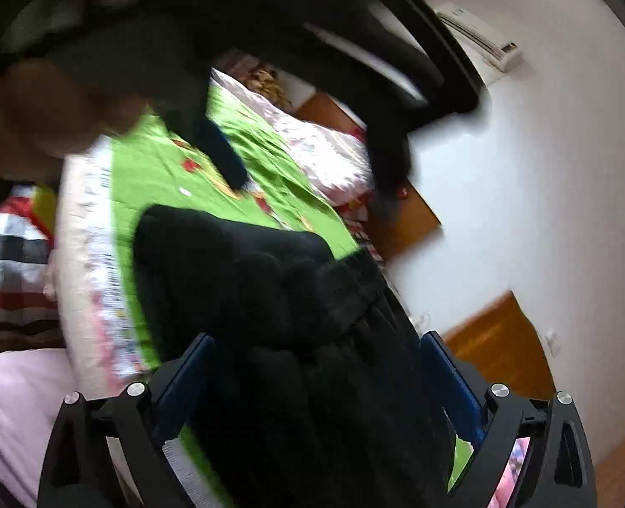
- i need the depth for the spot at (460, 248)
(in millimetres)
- 1493 millimetres
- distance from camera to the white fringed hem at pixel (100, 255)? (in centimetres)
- 10.5 centimetres
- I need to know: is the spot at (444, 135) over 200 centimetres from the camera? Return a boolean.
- false
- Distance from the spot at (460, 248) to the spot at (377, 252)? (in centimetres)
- 56.2 centimetres
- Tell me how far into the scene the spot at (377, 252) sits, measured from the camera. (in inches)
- 64.7 inches
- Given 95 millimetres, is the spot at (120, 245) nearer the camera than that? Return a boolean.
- false
